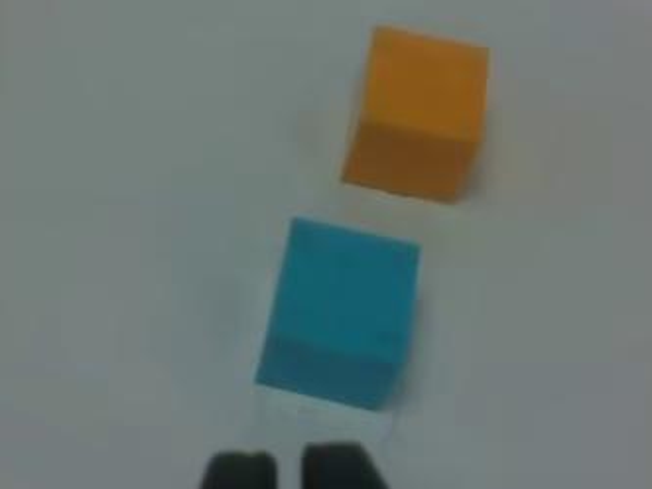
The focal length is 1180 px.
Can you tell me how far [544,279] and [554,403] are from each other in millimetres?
46

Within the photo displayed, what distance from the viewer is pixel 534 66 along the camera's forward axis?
0.46 metres

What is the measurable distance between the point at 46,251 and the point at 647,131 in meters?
0.23

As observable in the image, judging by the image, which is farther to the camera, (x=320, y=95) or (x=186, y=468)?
(x=320, y=95)

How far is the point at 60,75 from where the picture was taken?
1.382 feet

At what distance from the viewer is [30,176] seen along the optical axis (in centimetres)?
39.6

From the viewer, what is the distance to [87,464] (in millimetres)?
346

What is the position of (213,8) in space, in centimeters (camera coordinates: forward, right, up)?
(45.1, -4.3, 9.0)

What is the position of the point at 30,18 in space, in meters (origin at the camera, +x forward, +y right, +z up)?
(0.433, -0.110, 0.084)

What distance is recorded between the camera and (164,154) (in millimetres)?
411

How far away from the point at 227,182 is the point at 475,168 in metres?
0.09

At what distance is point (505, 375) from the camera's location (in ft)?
1.27

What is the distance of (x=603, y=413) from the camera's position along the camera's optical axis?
38.5 cm

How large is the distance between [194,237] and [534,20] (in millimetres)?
172

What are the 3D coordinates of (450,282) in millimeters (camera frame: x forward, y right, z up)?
(402, 41, -13)

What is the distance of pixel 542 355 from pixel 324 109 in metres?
0.12

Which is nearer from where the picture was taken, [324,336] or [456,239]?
[324,336]

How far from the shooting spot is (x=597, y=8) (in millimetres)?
483

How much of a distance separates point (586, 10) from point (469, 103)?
0.11 meters

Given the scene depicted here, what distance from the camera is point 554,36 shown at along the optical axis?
0.47 m

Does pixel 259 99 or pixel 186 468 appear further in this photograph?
pixel 259 99
